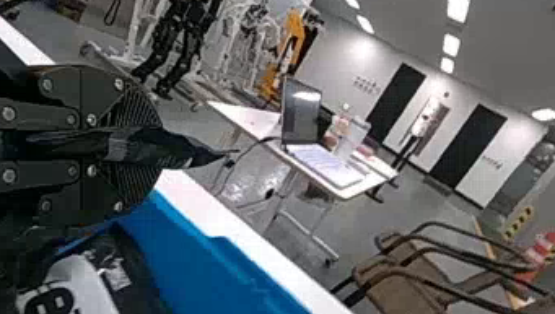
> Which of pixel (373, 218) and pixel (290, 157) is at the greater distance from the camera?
pixel (373, 218)
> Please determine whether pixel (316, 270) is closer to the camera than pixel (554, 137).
yes
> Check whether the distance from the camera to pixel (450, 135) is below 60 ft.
yes
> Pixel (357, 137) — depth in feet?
about 5.2 ft
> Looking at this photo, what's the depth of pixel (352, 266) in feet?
about 7.9 ft
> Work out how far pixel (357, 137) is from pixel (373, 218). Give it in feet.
about 7.8 ft
